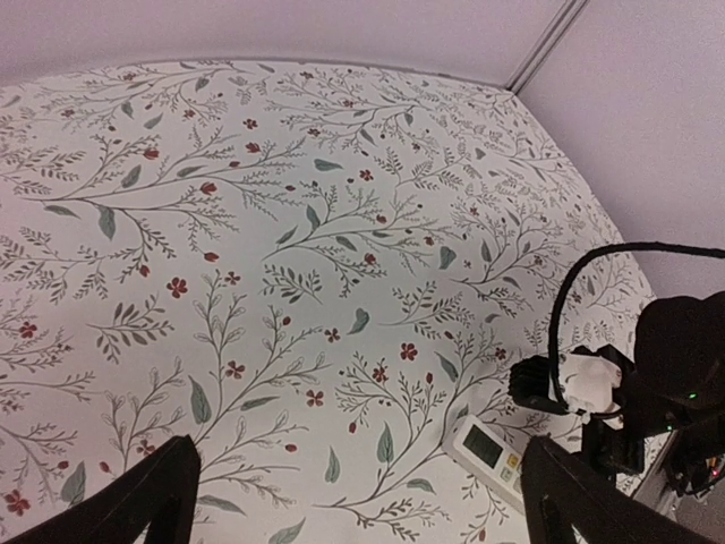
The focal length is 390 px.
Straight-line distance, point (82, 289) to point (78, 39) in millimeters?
Approx. 335 millimeters
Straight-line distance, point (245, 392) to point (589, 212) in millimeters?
Approx. 618 millimeters
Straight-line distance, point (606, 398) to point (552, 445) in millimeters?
Approx. 209 millimeters
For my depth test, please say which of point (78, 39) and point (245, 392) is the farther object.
Point (78, 39)
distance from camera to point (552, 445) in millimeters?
Approx. 83 millimeters
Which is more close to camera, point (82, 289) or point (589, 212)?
Point (82, 289)
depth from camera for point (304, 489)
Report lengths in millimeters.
Approx. 236 millimeters
